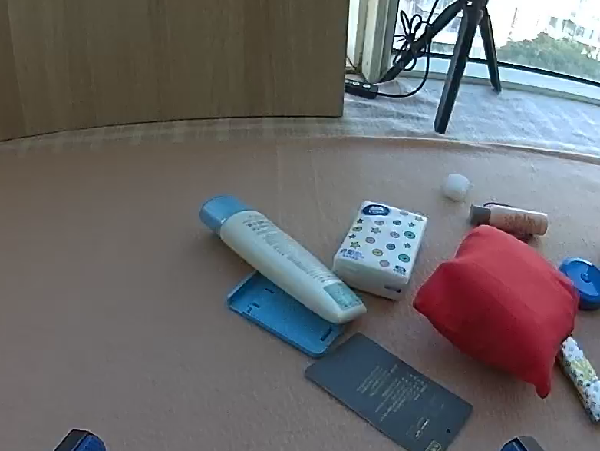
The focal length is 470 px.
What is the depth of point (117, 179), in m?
0.423
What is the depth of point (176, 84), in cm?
47.0
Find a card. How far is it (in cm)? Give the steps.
Pixel: (379, 387)
Endpoints: (328, 352), (454, 438)
Apparent span = √((454 - 328)² + (438 - 352)²) = 153 px
True span ≈ 9.7 cm
Depth = focal length × true span / apparent span = 470 × 9.7 / 153 = 29.8 cm
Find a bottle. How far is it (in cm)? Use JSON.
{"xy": [243, 227], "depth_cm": 33.1}
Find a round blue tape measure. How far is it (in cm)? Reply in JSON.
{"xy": [588, 280], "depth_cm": 34.3}
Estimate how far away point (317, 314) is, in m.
0.321
